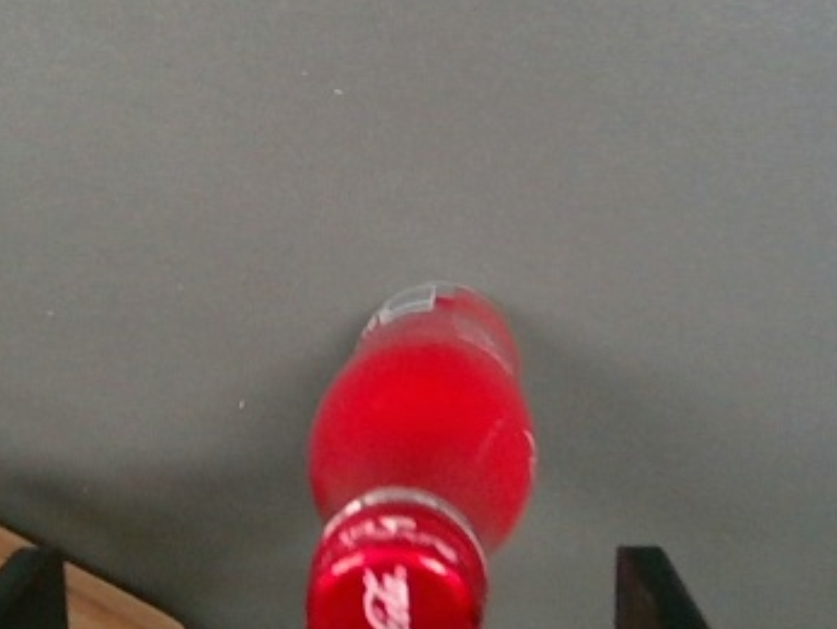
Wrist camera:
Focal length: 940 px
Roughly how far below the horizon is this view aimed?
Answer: 79°.
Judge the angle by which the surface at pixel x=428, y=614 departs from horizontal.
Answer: 1°.
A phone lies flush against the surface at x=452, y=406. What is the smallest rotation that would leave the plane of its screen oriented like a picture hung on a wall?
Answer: 23°.
